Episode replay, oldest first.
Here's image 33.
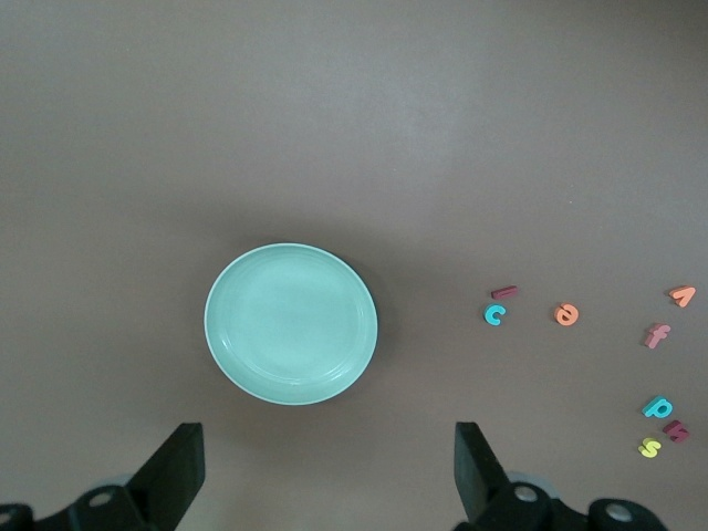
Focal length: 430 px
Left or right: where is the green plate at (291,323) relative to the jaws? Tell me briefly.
left
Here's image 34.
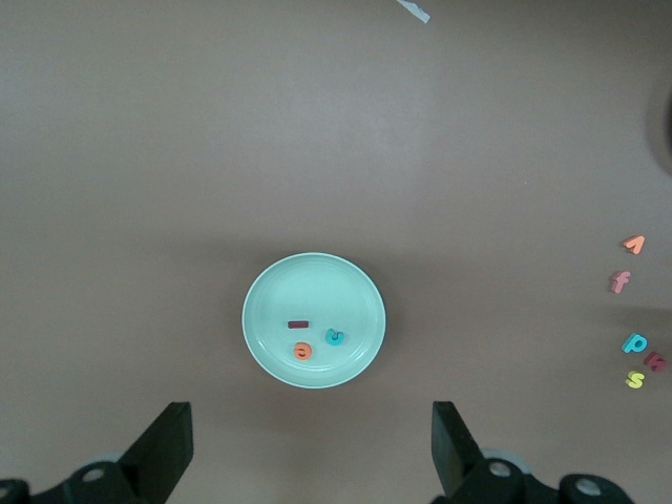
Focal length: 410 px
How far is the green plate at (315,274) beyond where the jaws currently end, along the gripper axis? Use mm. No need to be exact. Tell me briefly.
About 404 mm, forward only.
